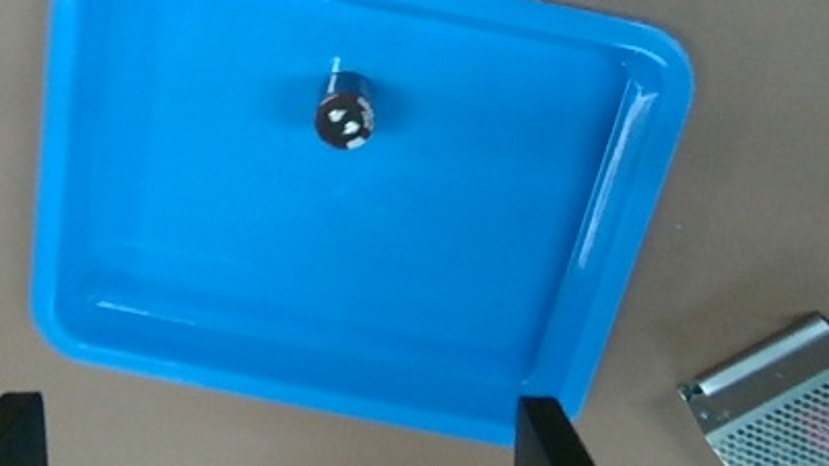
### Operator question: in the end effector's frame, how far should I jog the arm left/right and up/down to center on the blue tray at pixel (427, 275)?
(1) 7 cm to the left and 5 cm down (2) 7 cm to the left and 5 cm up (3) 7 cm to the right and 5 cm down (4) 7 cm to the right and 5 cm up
3

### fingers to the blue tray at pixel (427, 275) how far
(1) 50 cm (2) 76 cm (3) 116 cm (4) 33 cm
4

